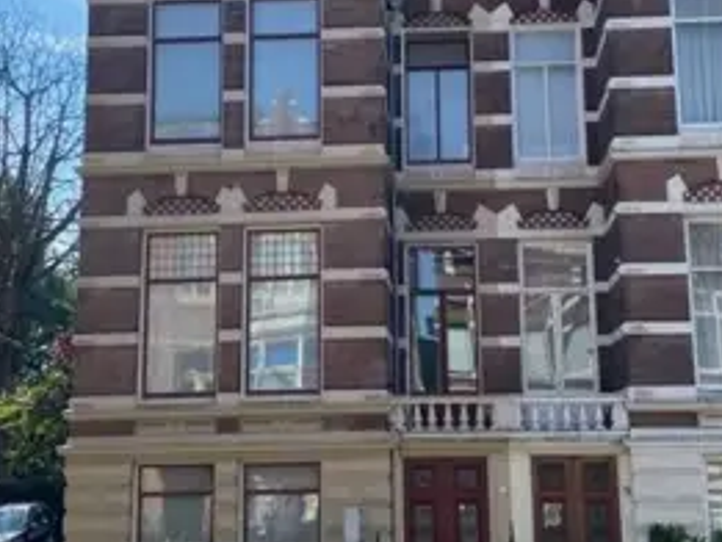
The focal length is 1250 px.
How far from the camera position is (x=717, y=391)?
19707mm

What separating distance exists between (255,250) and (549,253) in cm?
523

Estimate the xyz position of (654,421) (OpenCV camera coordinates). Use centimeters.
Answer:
(458, 233, 1968)

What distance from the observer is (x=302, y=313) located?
66.7ft

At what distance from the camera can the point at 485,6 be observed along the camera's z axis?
2243 centimetres

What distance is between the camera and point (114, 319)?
802 inches

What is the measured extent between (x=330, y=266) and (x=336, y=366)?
5.22ft

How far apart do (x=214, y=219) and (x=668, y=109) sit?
25.1 feet

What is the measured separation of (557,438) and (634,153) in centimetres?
475

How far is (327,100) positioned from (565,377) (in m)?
6.28

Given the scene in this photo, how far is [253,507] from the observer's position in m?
19.9

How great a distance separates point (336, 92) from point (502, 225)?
3.85 meters

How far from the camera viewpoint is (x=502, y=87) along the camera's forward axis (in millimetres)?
22176

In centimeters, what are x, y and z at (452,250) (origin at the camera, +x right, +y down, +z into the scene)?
(162, -38, 2216)

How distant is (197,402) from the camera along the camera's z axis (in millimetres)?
20006

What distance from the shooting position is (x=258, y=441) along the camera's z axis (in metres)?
19.8

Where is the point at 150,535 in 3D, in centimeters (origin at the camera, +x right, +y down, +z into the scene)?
(-329, 412, 2006)

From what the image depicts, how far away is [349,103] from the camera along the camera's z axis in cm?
2052
